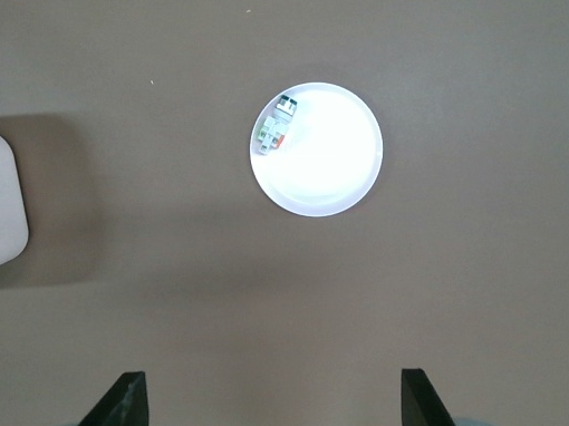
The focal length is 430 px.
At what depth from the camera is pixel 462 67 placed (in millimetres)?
584

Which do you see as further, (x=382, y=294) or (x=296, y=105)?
(x=382, y=294)

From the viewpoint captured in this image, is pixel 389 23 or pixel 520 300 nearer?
pixel 389 23

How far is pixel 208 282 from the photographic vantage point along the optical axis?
66.0 cm

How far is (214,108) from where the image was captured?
2.036 feet

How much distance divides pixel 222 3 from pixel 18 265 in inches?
19.71

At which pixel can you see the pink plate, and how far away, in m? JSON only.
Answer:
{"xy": [334, 181], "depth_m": 0.620}

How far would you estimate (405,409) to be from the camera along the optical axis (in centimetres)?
14.0

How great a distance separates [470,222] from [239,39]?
1.371ft

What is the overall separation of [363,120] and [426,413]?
0.52 metres

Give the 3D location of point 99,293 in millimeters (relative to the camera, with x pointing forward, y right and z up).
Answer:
(677, -286, -126)

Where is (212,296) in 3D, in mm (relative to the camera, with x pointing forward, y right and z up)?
(663, -109, -127)

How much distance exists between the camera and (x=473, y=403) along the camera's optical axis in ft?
2.15

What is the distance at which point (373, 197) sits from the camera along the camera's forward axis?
2.038 feet

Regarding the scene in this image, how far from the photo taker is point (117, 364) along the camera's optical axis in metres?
0.69

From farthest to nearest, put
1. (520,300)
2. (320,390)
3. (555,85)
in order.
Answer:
(320,390) > (520,300) > (555,85)

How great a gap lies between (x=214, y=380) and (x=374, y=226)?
1.148ft

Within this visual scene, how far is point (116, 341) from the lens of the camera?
687 millimetres
